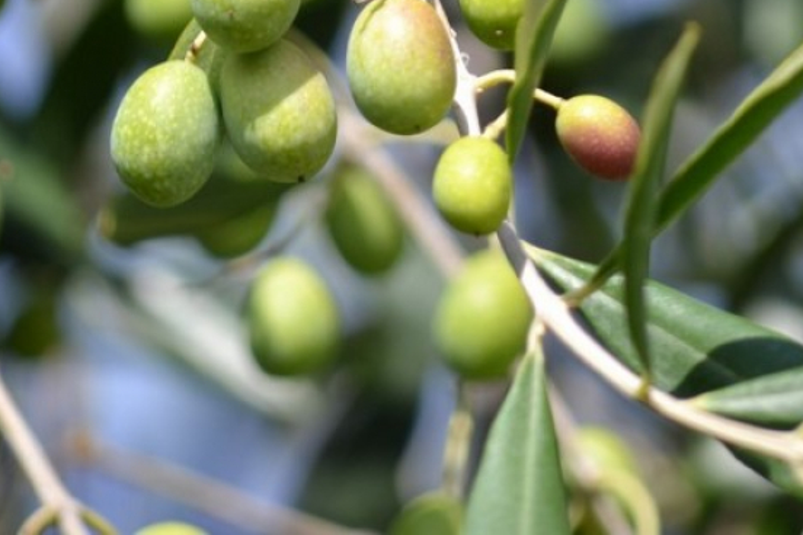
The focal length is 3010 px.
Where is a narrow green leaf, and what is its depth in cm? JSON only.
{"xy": [650, 185], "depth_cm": 41.4}
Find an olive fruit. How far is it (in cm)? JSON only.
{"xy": [166, 134], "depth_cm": 44.6}
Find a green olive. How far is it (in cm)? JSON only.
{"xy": [278, 112], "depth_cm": 44.0}
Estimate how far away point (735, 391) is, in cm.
44.3
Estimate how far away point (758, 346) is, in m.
0.455
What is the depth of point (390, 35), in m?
0.428
